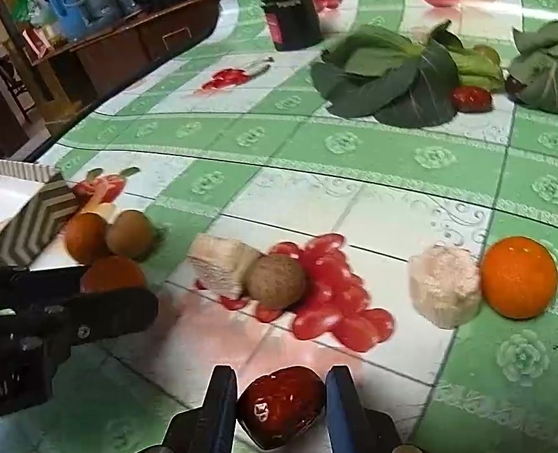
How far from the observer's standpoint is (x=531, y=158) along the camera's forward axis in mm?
196

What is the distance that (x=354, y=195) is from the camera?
207mm

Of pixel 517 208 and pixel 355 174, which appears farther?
pixel 355 174

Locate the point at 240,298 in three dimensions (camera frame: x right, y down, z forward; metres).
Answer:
(-0.017, 0.032, 0.176)

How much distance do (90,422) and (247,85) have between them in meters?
0.312

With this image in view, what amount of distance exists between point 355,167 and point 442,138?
59 millimetres

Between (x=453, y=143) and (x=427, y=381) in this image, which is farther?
(x=453, y=143)

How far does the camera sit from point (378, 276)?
6.49 inches

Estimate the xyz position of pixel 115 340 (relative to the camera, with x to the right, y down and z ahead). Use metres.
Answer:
(-0.079, 0.053, 0.177)

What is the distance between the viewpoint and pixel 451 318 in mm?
134

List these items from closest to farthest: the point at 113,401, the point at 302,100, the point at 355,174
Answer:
the point at 113,401, the point at 355,174, the point at 302,100

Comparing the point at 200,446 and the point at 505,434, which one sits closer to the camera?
the point at 200,446

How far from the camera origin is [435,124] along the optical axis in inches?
9.43

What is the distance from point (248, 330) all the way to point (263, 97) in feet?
0.746

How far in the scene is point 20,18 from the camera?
4.772 feet

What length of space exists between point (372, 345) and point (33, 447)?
15.9cm

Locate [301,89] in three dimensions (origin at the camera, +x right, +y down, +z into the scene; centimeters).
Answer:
(1.9, -11.5, 32.6)

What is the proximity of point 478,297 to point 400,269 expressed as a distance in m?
0.040

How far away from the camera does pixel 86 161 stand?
347mm

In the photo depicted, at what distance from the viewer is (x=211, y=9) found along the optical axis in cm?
129.0

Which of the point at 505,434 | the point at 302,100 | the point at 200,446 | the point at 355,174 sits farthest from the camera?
the point at 302,100

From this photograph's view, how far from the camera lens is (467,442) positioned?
0.106m

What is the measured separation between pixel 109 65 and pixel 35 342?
163.9cm
